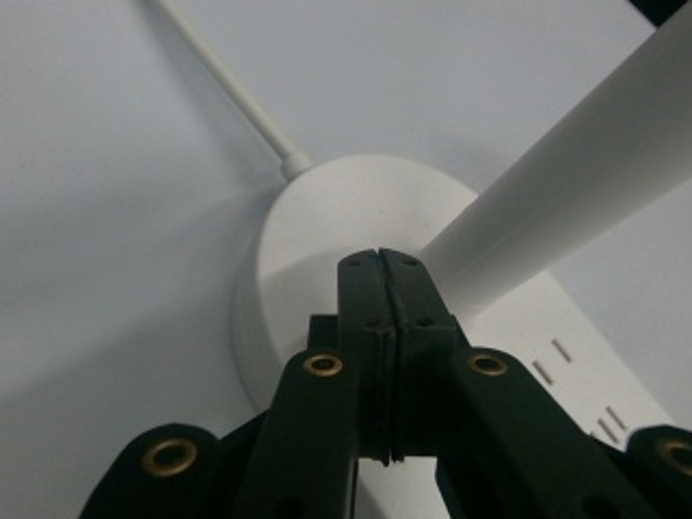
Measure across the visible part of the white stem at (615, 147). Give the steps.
True span: about 2.1 cm
Edge pixels: (585, 99), (649, 199)
Apparent span = sqrt((649 - 585)^2 + (199 - 99)^2) = 119 px
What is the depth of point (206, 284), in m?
0.139
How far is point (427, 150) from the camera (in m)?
0.215
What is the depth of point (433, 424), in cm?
7.7
